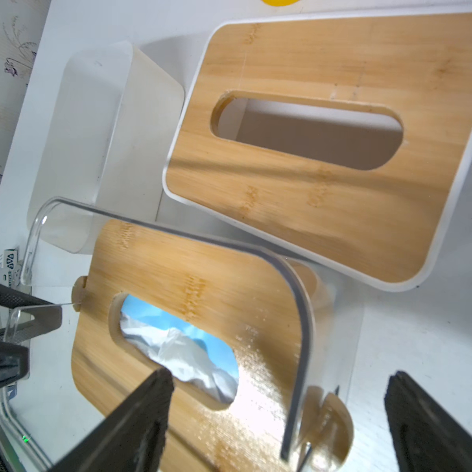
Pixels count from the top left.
Input: Tell me how far into the scene the white container located at (89, 154) sits, measured from the camera.
Output: 0.318 m
Input: Homework: given the wrist camera view, must the robot's hand move up or down to point directly at the white container located at (89, 154)?
Output: up
Input: How far do the fingertips need to slide left or right to match up with the white container located at (89, 154)?
Output: 0.224 m left
